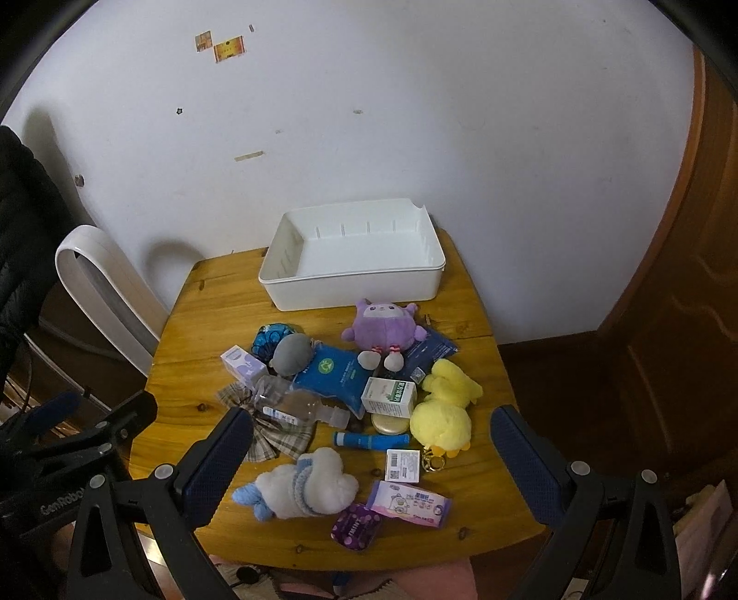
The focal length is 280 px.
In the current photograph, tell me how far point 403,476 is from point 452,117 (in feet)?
2.013

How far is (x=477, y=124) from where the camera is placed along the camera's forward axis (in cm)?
44.8

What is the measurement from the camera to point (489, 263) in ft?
2.422

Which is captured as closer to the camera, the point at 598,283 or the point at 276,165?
the point at 276,165

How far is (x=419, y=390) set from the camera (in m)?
0.396

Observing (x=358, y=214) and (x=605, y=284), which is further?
(x=605, y=284)

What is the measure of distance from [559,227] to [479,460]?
2.215 ft

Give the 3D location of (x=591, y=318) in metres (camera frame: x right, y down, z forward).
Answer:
(1.023, 0.003, 1.027)

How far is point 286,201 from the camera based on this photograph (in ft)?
1.811

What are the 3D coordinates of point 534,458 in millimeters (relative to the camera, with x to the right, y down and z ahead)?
(52, 45, 71)

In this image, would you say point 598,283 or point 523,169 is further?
point 598,283

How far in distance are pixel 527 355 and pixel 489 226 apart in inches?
29.42

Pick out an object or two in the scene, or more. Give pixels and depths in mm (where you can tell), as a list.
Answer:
- clear bottle (295, 406)
- white-and-blue plush (305, 485): 293 mm
- wooden door (683, 323)
- purple plush (383, 328): 407 mm
- empty white bin (355, 259): 574 mm
- blue tube (374, 441): 358 mm

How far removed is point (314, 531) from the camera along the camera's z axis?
0.957ft

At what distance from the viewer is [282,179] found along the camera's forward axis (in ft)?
1.677

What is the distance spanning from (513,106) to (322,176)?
431 millimetres

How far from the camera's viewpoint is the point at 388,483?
31.0 centimetres

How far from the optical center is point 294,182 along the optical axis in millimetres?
521
